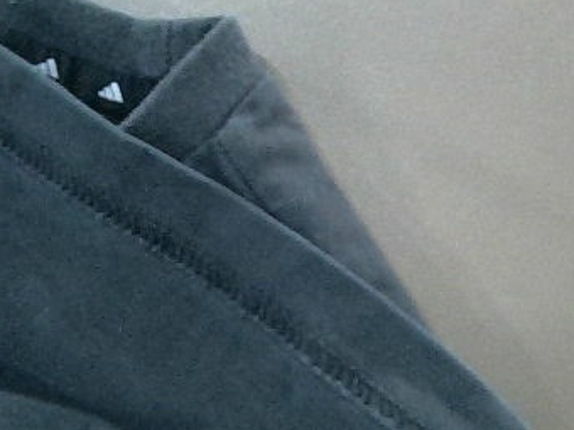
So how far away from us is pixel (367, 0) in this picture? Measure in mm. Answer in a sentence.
Pixel (367, 0) lies at roughly 185 mm from the camera.
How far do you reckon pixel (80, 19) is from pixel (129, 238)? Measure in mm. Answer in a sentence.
The straight-line distance between pixel (80, 19) and pixel (129, 238) is 55 mm.
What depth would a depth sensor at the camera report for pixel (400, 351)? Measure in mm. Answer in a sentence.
The camera is separated from pixel (400, 351) by 158 mm.
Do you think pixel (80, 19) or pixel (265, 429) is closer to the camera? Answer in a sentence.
For pixel (80, 19) versus pixel (265, 429), closer to the camera is pixel (265, 429).
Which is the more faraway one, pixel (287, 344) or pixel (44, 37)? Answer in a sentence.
Of pixel (287, 344) and pixel (44, 37), the more remote from the camera is pixel (44, 37).
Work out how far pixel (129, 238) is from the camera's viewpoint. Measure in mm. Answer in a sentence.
Pixel (129, 238) lies at roughly 171 mm from the camera.
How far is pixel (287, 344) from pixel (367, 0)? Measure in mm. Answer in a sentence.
distance from pixel (287, 344) to pixel (367, 0) is roughly 83 mm
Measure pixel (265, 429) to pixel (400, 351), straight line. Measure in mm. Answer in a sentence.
From pixel (265, 429) to pixel (400, 351) it is 32 mm.
